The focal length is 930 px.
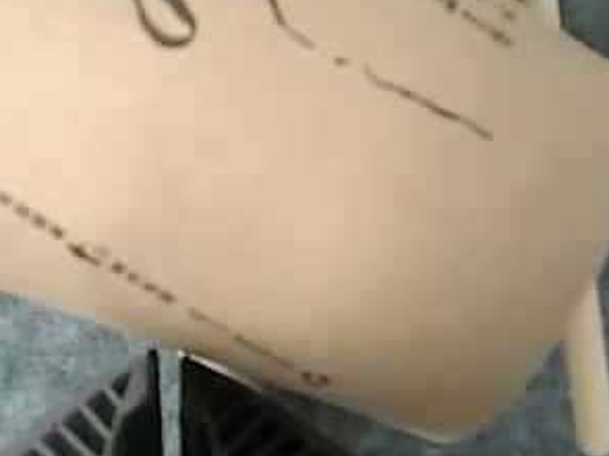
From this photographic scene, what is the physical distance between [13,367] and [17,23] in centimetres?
7.0

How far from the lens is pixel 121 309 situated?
10.4cm

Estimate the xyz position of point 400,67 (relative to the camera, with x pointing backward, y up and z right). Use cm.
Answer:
(-9.7, 1.6, 1.0)

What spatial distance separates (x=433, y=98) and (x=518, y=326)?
0.03 meters

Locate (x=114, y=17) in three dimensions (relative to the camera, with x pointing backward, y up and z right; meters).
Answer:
(-0.092, 0.020, -0.018)

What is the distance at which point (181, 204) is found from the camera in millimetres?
96

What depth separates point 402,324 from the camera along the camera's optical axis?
0.10 meters

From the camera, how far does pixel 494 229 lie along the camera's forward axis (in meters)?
0.10

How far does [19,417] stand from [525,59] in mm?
93

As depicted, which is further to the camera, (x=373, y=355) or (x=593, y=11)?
(x=593, y=11)

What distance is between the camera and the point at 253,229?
9.7cm

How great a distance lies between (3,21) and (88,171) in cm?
1.6

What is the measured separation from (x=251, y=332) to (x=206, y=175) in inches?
0.76

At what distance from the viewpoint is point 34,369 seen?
0.473 ft

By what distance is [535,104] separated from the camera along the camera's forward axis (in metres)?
0.10

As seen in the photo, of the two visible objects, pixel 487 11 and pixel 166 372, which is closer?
pixel 487 11

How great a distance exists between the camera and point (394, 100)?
9.7cm

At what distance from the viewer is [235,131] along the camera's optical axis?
3.71 inches

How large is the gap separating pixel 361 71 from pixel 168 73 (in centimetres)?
1.9

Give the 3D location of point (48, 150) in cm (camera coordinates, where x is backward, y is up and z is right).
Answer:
(-9.3, 0.8, -2.6)

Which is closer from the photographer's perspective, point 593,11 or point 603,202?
point 603,202
